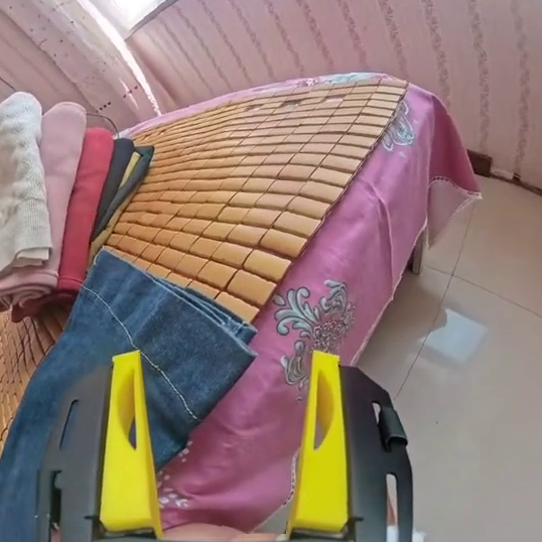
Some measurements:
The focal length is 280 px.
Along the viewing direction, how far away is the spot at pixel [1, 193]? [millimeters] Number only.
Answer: 289
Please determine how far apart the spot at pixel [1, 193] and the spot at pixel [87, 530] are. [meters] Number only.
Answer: 0.46
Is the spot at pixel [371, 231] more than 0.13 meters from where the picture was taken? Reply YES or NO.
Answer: YES.
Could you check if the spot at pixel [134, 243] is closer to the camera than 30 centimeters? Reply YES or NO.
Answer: NO.
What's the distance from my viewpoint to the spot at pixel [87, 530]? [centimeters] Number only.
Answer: 3
